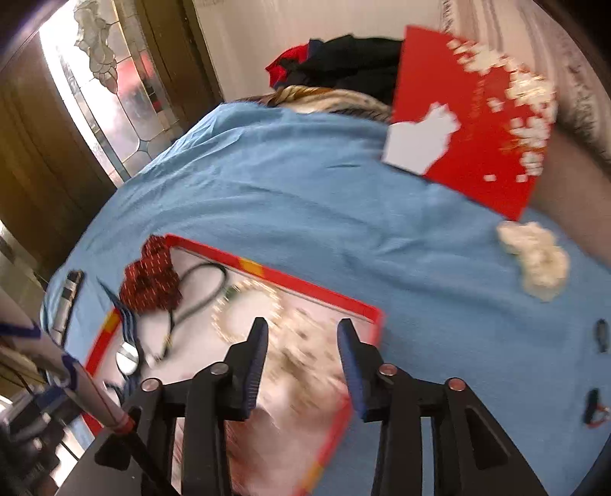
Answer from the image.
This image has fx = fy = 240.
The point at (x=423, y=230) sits 0.25 m from the camera.
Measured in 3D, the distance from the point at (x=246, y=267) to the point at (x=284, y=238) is 0.06 m.
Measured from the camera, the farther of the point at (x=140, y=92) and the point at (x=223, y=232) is the point at (x=140, y=92).
